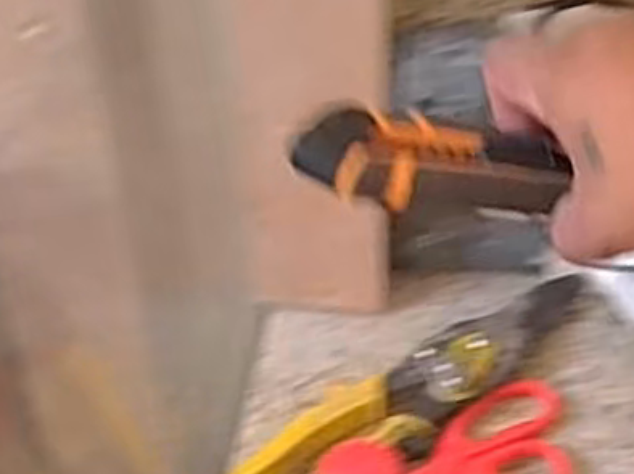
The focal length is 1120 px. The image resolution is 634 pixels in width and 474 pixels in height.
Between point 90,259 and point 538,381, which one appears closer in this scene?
point 538,381

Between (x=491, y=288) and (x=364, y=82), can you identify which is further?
(x=491, y=288)

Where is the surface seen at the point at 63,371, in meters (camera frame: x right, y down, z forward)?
(-0.172, 0.092, 0.762)

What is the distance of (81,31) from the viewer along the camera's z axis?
0.66 meters

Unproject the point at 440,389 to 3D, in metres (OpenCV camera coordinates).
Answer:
(0.069, 0.085, 0.618)

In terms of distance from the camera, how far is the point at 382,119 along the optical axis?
0.42 metres

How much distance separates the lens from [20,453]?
772 mm

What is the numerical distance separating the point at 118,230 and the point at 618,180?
0.43m

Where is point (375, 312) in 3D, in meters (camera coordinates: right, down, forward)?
(0.036, 0.046, 0.677)

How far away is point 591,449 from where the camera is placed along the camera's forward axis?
0.61 metres

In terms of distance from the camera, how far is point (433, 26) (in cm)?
74.6

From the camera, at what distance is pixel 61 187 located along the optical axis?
2.317ft

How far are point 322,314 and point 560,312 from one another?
0.469 feet

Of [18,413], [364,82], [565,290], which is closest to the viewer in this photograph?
[364,82]

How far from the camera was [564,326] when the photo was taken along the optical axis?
0.66 metres

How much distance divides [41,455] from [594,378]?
384 millimetres

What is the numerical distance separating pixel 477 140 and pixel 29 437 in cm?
46.6

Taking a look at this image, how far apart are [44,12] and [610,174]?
15.83 inches

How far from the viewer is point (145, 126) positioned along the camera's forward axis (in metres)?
0.72

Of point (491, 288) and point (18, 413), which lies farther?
point (18, 413)

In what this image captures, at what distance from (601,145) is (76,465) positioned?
21.02 inches

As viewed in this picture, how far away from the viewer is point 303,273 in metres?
0.67

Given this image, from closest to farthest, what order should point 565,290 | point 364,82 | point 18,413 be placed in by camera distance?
point 364,82 < point 565,290 < point 18,413
